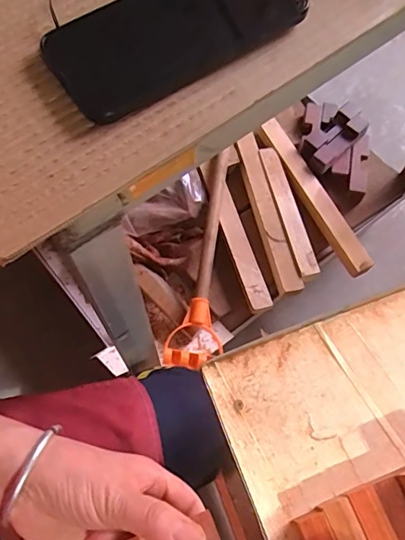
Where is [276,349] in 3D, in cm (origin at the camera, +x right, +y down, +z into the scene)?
(6.9, 7.4, 46.6)

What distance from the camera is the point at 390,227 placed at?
1.148m

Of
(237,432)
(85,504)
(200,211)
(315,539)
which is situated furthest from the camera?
(200,211)

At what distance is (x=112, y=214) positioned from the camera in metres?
0.313

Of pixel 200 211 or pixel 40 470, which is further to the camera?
pixel 200 211

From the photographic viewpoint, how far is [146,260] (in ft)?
3.028

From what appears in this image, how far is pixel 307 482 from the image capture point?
42.4 cm

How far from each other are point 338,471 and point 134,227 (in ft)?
2.054

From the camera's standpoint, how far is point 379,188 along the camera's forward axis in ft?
3.357

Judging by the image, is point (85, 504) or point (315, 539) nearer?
point (85, 504)

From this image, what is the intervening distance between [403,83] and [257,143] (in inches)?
22.59

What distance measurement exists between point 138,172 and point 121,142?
0.022 metres

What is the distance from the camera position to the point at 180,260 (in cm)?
93.4

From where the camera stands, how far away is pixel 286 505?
0.416 meters

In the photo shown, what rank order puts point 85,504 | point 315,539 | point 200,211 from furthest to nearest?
point 200,211 > point 315,539 > point 85,504

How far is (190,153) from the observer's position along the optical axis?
0.299 metres

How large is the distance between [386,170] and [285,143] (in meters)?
0.223

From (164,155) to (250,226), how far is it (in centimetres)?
69.2

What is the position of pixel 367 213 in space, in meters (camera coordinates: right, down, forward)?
(0.332, -0.115, 1.018)

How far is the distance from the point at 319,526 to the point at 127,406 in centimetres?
23.0

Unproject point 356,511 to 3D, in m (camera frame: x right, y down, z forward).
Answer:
(0.121, 0.189, 0.396)

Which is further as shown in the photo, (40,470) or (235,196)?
(235,196)

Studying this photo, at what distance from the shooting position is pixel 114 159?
0.286 metres
